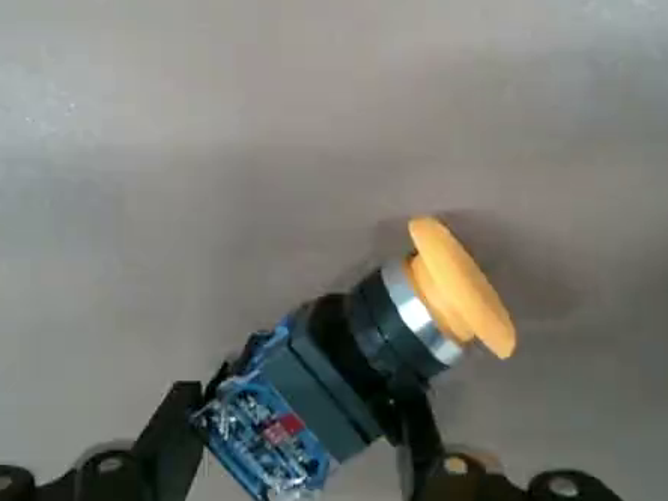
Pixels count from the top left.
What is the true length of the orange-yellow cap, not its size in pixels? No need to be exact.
around 36 mm
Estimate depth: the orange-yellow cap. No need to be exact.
Looks like 127 mm.
